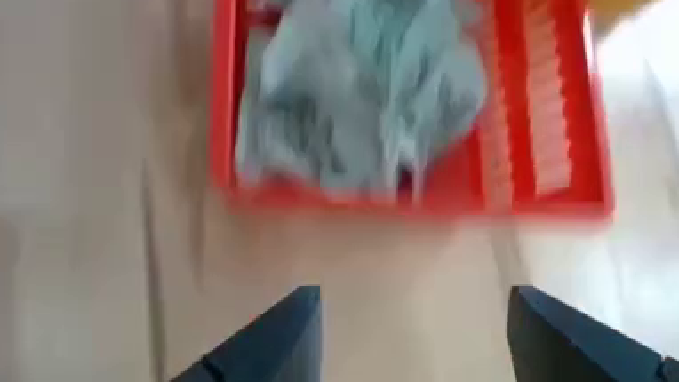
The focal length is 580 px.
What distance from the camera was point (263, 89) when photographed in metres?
0.173

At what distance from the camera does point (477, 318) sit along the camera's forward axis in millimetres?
201

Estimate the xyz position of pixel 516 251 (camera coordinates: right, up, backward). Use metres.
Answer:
(0.067, -0.023, -0.214)

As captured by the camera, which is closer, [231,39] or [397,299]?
[231,39]

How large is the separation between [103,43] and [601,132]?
0.506 ft

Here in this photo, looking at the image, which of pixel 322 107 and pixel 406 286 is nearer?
pixel 322 107

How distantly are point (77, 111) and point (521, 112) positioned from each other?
0.465ft

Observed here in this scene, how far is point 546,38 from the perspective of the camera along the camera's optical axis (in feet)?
0.627

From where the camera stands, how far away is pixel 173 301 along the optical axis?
6.71 inches

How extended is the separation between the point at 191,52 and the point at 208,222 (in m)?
0.057

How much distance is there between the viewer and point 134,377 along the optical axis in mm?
161

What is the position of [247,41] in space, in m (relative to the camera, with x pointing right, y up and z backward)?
(-0.028, 0.046, -0.184)

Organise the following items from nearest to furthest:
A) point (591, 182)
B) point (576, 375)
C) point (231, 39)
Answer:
1. point (576, 375)
2. point (231, 39)
3. point (591, 182)

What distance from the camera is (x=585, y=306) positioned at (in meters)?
0.218

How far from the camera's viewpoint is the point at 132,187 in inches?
6.92

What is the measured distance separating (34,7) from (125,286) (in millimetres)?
89

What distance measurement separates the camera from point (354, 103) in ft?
0.570

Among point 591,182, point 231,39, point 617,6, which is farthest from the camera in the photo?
point 617,6

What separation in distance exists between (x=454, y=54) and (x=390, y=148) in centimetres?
5.0

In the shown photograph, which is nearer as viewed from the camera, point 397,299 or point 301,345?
point 301,345

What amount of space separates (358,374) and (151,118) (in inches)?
4.05

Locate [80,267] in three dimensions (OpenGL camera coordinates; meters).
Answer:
(-0.072, -0.022, -0.165)

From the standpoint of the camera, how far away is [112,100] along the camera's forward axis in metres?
0.181
